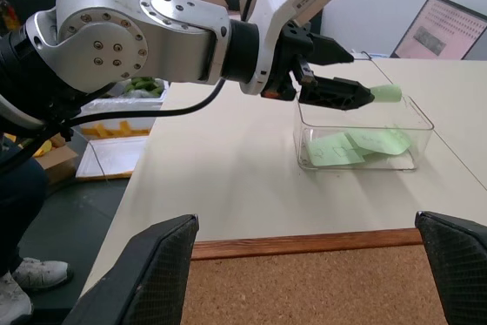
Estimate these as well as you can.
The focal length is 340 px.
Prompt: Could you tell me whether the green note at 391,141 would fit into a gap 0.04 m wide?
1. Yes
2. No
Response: 1. Yes

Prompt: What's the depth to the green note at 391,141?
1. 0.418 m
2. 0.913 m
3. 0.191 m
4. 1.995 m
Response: 1. 0.418 m

